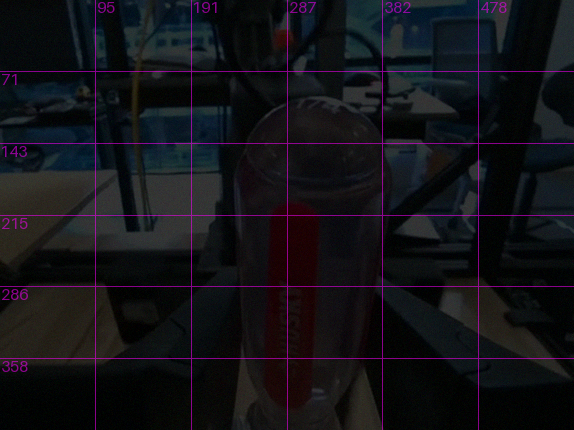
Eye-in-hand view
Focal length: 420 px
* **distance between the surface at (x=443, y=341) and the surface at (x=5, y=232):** 98 centimeters
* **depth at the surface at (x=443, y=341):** 7 centimeters
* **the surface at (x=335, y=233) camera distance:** 7 centimeters
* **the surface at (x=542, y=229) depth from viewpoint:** 212 centimeters
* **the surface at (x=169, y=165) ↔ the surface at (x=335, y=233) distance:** 351 centimeters
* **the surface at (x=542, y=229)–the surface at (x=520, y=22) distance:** 188 centimeters
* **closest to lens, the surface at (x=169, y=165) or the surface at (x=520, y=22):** The surface at (x=520, y=22)
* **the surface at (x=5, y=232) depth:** 82 centimeters
